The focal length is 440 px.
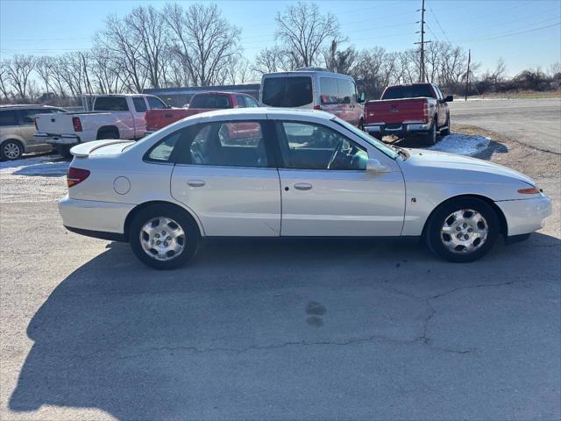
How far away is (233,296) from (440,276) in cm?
203

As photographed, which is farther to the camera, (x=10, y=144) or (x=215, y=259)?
(x=10, y=144)

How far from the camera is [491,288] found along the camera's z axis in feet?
13.3

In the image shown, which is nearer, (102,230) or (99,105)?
(102,230)

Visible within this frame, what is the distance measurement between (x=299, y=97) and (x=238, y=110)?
263 inches

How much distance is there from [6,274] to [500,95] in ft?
270

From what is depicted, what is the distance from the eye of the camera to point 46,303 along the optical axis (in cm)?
399

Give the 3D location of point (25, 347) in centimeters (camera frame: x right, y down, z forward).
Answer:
(-190, 103, 329)

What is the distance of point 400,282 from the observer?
421 cm

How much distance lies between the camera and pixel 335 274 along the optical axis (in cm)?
444

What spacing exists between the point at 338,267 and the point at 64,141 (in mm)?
11753

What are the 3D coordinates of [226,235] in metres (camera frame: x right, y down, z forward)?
(-0.56, 0.26, 4.59)

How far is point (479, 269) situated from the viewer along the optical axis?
4.47m

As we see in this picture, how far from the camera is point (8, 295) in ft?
13.8

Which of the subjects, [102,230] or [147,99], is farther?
[147,99]

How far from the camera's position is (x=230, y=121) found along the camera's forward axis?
4641mm

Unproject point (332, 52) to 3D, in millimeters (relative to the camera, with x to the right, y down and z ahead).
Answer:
(9473, -28737, 79812)

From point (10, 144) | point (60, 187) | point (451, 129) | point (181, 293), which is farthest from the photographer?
point (451, 129)

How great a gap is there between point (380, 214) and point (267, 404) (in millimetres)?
2427

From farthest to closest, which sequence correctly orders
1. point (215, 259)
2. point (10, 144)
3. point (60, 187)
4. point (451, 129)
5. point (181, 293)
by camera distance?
point (451, 129), point (10, 144), point (60, 187), point (215, 259), point (181, 293)

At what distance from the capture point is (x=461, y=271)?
4.43 meters

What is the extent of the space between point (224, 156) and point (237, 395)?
8.27ft

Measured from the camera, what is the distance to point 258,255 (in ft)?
16.4
